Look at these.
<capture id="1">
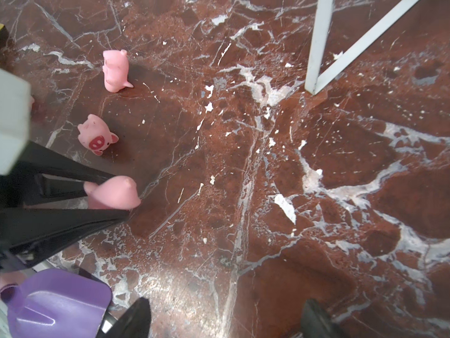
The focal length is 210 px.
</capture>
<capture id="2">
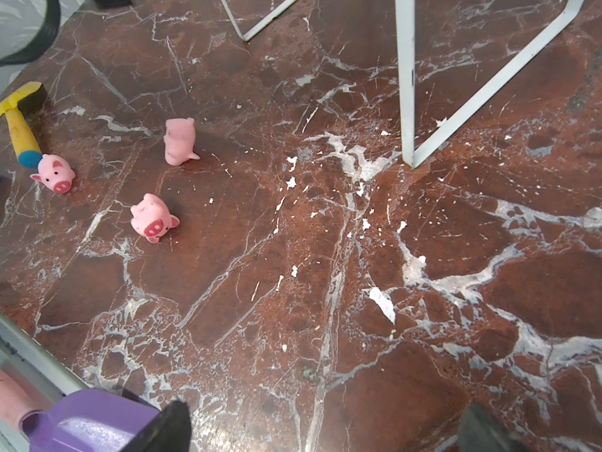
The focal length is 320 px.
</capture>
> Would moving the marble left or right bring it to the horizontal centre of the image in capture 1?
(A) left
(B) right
A
